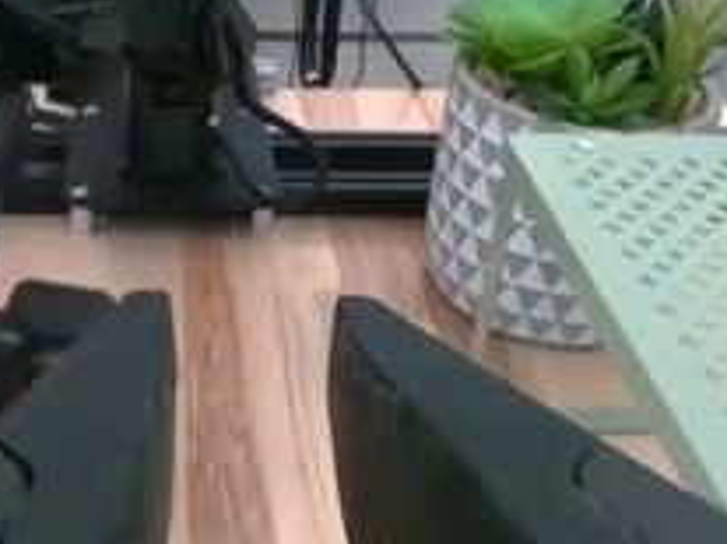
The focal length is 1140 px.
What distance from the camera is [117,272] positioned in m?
0.621

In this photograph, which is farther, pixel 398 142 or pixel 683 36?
pixel 398 142

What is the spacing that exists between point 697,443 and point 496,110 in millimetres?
263

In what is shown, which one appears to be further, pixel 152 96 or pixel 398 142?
pixel 398 142

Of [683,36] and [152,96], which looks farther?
[152,96]

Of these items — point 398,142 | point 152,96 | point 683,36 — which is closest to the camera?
point 683,36

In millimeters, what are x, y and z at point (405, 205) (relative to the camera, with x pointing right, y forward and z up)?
(22, 702, 41)

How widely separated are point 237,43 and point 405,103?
202 millimetres

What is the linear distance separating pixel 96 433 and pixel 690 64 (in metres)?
0.535

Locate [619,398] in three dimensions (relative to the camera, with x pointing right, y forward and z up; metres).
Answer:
(0.118, 0.587, -0.058)

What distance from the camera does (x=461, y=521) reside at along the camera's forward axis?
0.075 metres

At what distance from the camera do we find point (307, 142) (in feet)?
2.351

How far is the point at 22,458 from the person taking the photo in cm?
7.0

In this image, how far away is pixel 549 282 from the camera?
0.587 meters

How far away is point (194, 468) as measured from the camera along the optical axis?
509 millimetres

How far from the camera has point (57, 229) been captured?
2.132 ft

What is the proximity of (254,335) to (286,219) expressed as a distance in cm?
11.3

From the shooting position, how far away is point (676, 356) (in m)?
0.361

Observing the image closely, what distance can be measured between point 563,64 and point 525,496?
0.508 m

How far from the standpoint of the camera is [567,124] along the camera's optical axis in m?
0.552

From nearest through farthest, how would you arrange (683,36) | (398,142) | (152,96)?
(683,36) → (152,96) → (398,142)

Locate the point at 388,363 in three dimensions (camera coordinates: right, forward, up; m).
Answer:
(0.001, 0.089, -0.007)

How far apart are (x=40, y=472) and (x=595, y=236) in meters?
0.360
